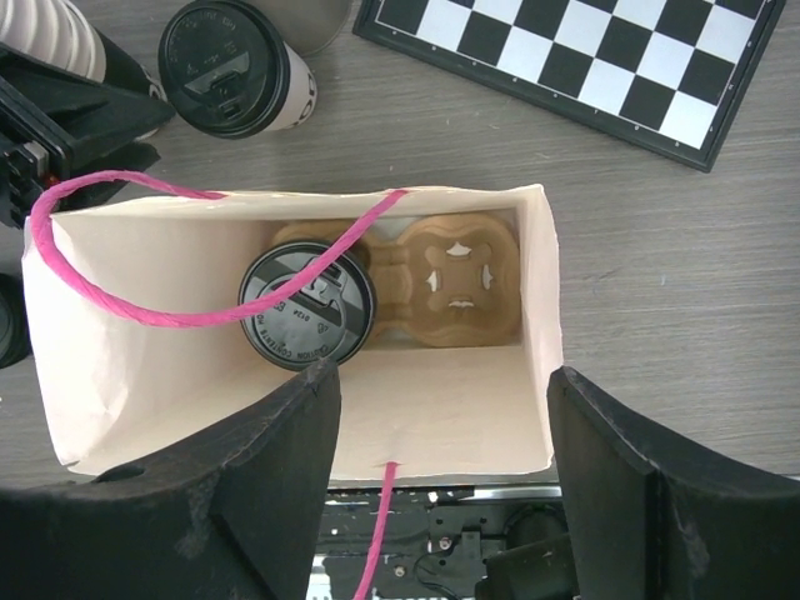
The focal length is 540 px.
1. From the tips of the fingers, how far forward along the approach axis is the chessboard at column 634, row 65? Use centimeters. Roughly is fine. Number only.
35
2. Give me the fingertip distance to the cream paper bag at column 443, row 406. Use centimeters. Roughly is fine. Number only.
15
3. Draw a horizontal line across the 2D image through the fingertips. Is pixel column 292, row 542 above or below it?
below
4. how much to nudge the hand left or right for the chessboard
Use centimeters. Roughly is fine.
15 to the right
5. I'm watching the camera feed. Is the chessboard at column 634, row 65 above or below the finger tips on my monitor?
above
